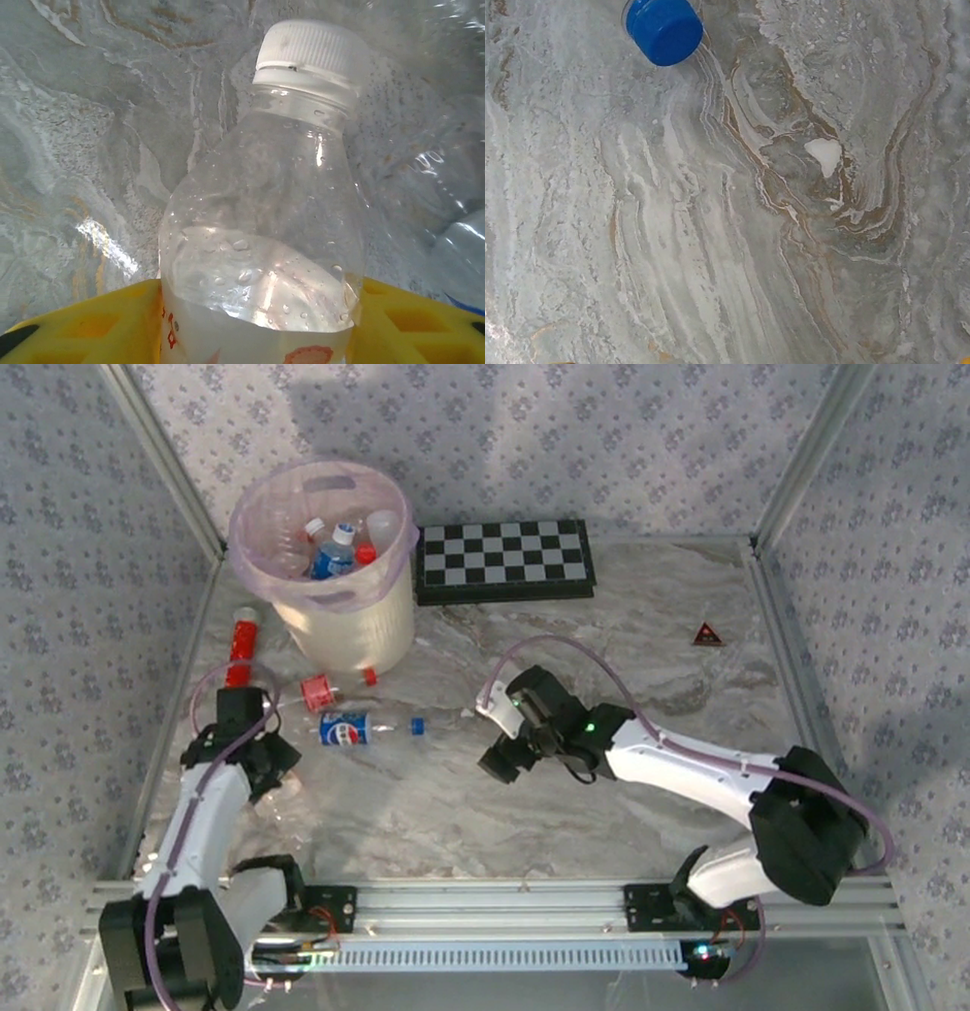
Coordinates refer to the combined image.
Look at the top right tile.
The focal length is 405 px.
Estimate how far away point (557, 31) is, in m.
0.21
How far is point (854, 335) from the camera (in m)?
0.19
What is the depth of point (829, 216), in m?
0.20
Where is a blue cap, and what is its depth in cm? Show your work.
Position in the image: (664, 24)
Edge pixels: (637, 44), (688, 3)
Span in the image = √((688 - 637)² + (44 - 3)²) = 65 px
Physical span ≈ 2.9 cm
Depth = focal length × physical span / span in the image = 405 × 2.9 / 65 = 18.1 cm
